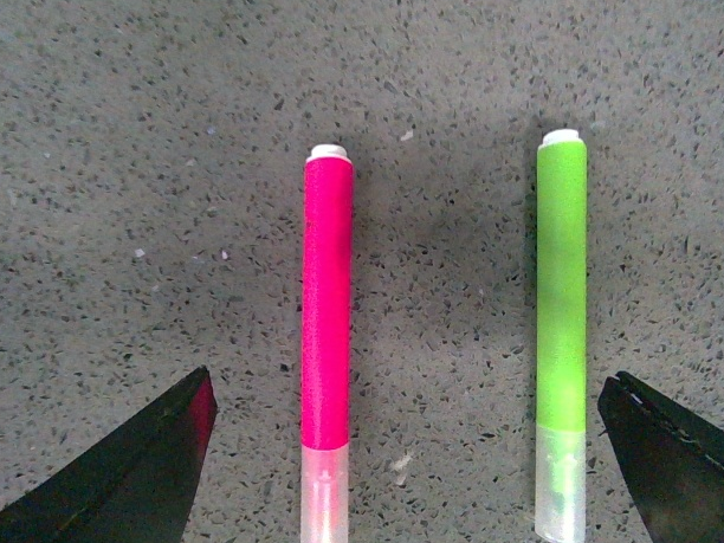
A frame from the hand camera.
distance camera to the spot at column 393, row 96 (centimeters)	17.0
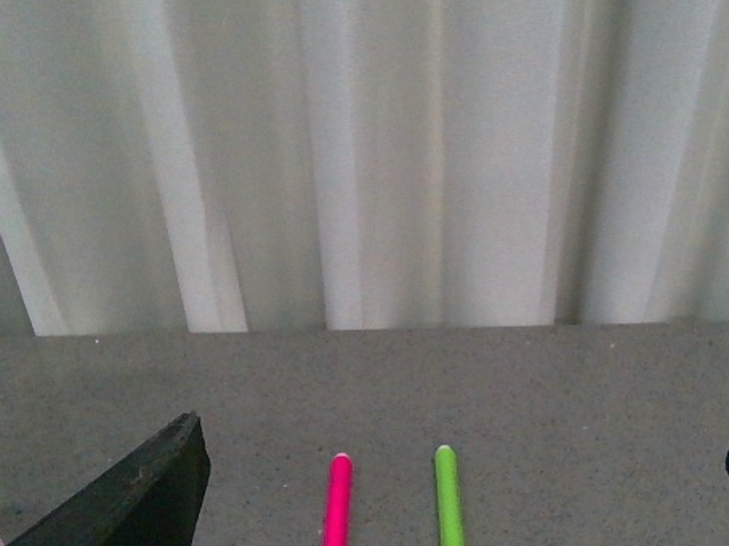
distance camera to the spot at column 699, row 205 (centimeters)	60.1
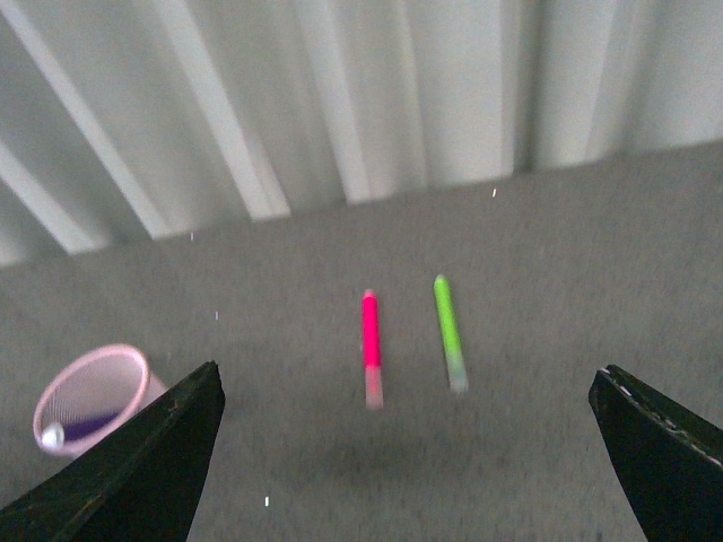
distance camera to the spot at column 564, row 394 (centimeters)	38.1
